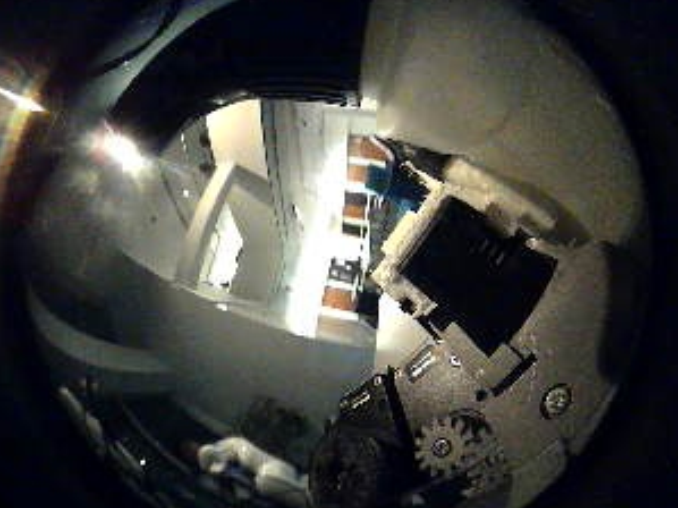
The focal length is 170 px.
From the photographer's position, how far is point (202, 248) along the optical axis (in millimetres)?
2841

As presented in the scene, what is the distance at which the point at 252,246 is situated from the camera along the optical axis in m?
4.430

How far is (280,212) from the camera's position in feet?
13.170

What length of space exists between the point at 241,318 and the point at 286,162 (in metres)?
3.465

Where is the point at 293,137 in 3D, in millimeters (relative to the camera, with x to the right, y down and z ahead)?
(-1093, -2818, 3530)

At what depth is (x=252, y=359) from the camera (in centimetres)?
184.7

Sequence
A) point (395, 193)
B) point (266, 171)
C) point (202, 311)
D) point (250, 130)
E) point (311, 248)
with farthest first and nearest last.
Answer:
point (311, 248) → point (266, 171) → point (250, 130) → point (202, 311) → point (395, 193)

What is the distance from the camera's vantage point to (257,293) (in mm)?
4143

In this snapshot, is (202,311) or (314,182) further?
(314,182)

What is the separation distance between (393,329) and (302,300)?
4689 millimetres

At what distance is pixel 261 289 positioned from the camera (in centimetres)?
418.5

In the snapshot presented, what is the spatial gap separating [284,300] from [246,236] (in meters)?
2.137

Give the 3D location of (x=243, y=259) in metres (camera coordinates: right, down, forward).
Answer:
(-2.650, 0.164, 4.378)

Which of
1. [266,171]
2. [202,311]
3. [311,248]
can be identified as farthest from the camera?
[311,248]

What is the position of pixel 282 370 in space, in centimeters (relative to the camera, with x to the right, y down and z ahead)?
(-70.4, 146.0, 181.0)

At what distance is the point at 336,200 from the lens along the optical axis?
232.42 inches

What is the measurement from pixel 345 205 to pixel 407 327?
18.655 feet

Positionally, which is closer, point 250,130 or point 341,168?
point 250,130

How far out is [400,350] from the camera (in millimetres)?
669

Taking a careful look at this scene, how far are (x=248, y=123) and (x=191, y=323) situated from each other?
11.794 feet

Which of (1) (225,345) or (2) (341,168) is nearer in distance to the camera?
(1) (225,345)

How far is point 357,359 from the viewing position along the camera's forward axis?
6.238ft

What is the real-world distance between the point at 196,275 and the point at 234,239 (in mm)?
2211
